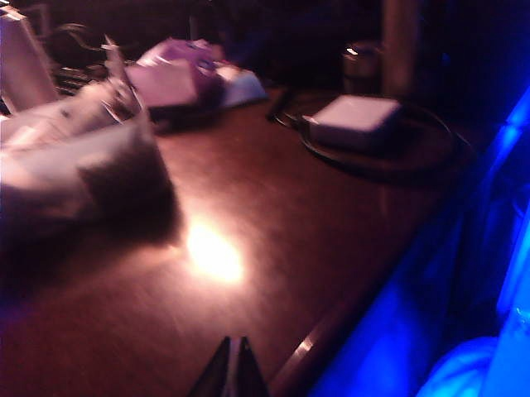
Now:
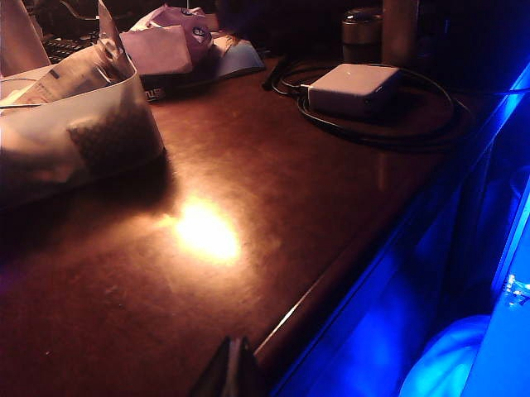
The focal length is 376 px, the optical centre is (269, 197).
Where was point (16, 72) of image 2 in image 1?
[26, 106]
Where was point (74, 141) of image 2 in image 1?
[83, 178]
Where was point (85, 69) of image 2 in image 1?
[94, 106]
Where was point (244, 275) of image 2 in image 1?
[249, 315]
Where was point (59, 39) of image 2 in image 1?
[66, 68]
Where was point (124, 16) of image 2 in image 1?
[130, 46]
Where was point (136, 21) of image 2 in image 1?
[142, 52]
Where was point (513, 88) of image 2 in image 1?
[508, 119]
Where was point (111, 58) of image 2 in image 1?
[119, 96]
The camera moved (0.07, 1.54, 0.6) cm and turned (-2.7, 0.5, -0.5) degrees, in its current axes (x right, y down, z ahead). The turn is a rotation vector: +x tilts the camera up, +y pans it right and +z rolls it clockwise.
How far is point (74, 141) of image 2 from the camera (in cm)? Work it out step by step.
Match in image 1: (83, 178)
Lens distortion: small
Without the rotation = (83, 178) rotated by (2.7, -0.5, 0.5) degrees = (78, 158)
Shift in y = 158 - 141 = 17 px
Pixels from centre = 158 - 197 = -39 px
Depth = (focal length * move down - pixels from centre * move ahead) / shift = (376 * 1.54 - (-39) * 0.6) / 17 = (579.04 - (-23.4)) / 17 = 602.44 / 17 = 35.4 cm
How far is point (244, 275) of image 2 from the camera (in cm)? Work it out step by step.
Match in image 1: (249, 315)
Lens distortion: small
Without the rotation = (249, 315) rotated by (2.7, -0.5, 0.5) degrees = (245, 296)
Shift in y = 296 - 275 = 21 px
Pixels from centre = 296 - 197 = 99 px
Depth = (focal length * move down - pixels from centre * move ahead) / shift = (376 * 1.54 - 99 * 0.6) / 21 = (579.04 - 59.4) / 21 = 519.64 / 21 = 24.7 cm
